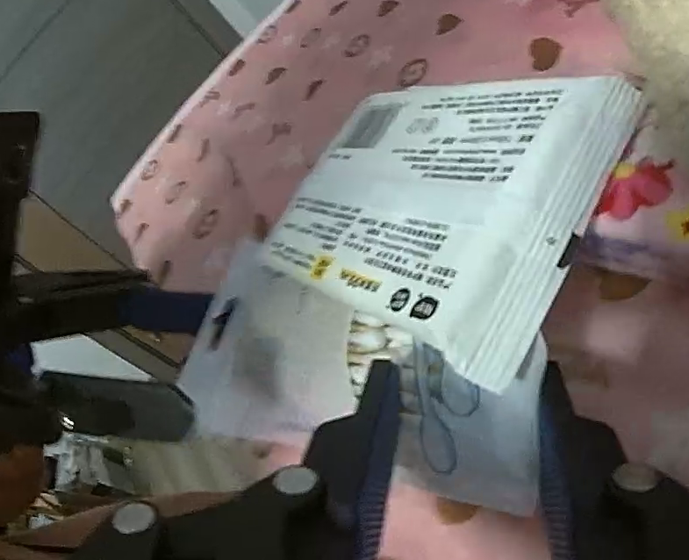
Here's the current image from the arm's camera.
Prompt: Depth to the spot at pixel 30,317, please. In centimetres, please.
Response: It's roughly 21.0 cm from the lens.

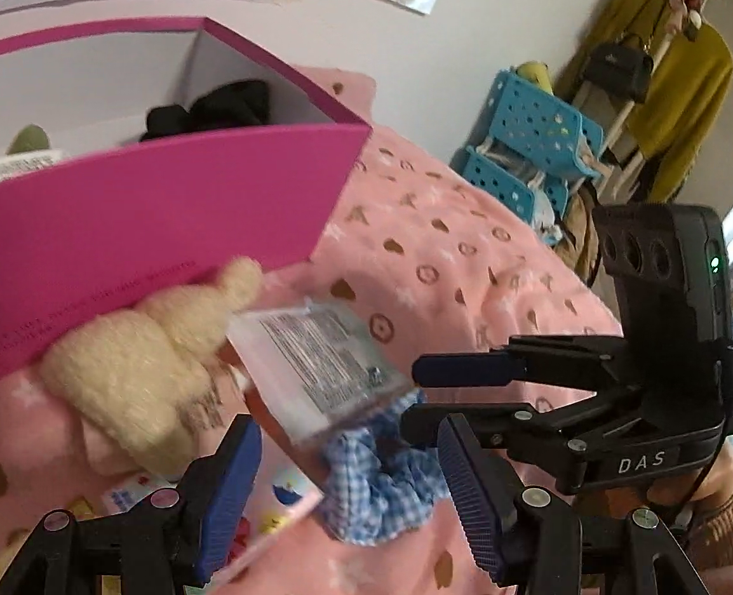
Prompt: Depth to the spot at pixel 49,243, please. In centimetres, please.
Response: It's roughly 11.2 cm from the lens.

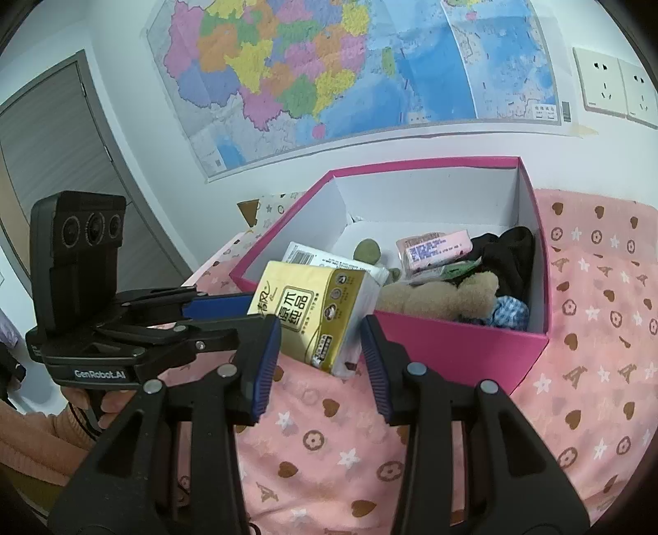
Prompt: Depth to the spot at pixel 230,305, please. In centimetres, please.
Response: It's roughly 16.4 cm from the lens.

